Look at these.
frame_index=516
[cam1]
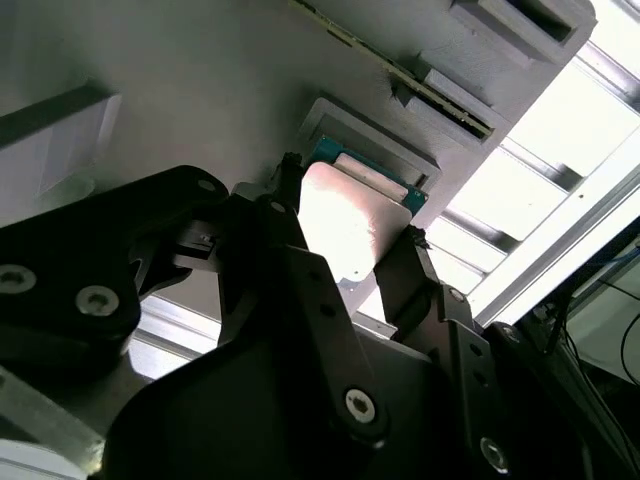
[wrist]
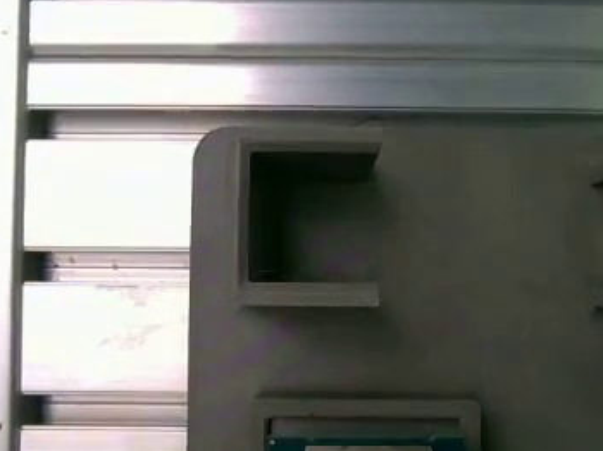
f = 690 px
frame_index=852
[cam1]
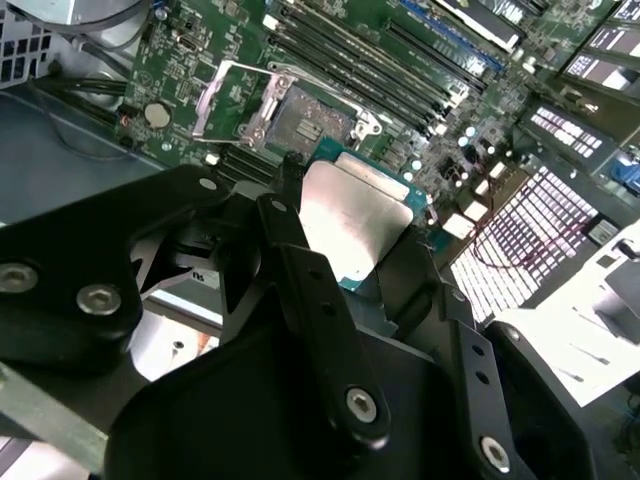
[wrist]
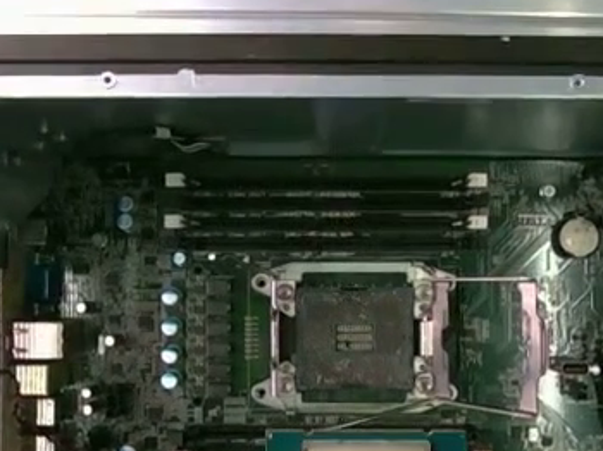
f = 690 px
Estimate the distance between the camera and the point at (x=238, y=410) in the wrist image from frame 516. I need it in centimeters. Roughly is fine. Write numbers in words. eighteen centimetres
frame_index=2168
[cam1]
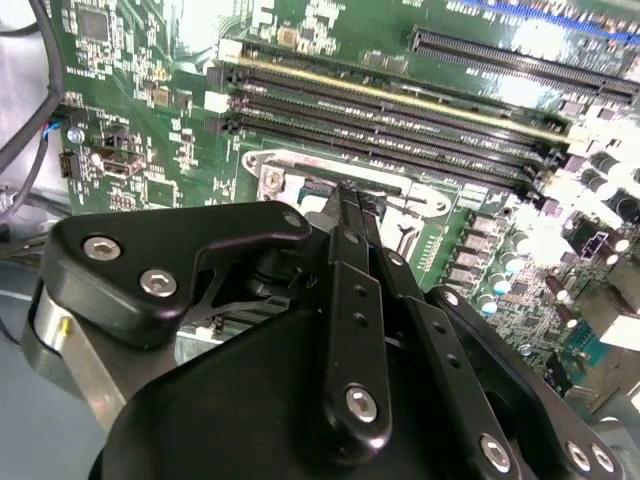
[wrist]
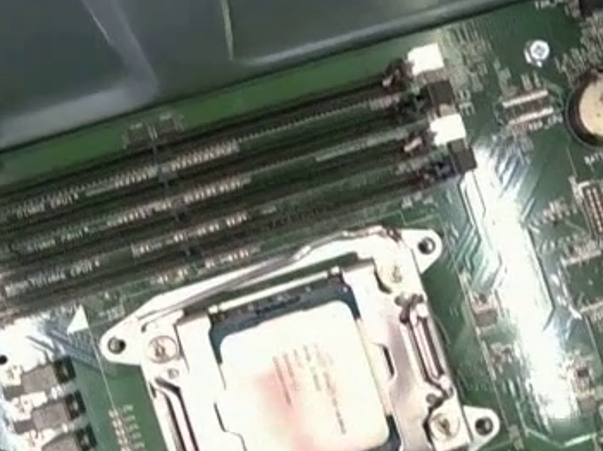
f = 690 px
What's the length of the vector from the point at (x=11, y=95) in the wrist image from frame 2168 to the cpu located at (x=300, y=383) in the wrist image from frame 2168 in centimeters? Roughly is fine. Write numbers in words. eleven centimetres
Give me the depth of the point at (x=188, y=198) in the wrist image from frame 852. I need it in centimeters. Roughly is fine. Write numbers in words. thirty-four centimetres
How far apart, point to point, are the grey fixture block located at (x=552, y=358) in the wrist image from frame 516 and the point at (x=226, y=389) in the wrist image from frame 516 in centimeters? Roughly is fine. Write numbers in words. nine centimetres
